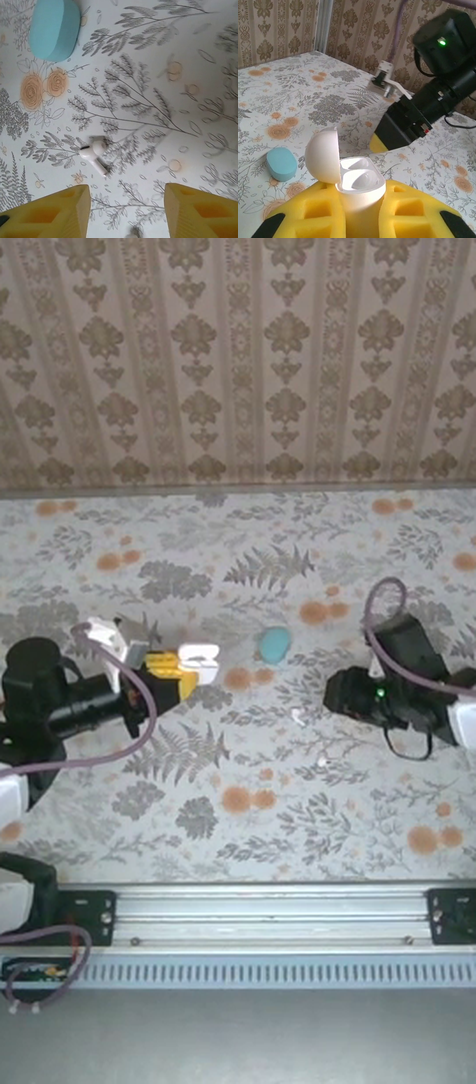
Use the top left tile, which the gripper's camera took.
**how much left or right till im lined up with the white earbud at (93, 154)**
0.028 m left.

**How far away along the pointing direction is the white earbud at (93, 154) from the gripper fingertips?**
0.066 m from the fingertips.

